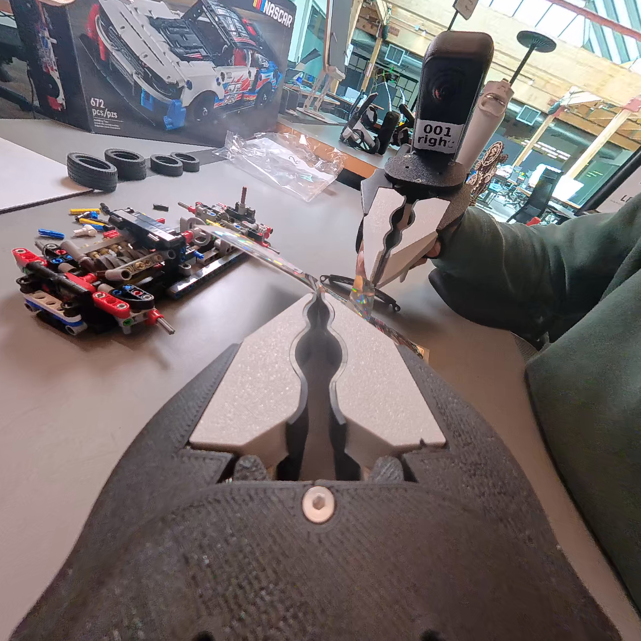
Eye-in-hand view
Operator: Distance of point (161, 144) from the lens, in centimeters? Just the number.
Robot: 48.8
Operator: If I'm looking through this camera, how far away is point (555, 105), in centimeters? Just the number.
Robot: 482.4
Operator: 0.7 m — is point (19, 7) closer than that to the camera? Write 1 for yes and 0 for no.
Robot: 1
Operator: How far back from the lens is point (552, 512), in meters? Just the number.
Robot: 0.199
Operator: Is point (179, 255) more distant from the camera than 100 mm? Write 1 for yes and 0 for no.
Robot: 1
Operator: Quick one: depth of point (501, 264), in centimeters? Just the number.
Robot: 36.5
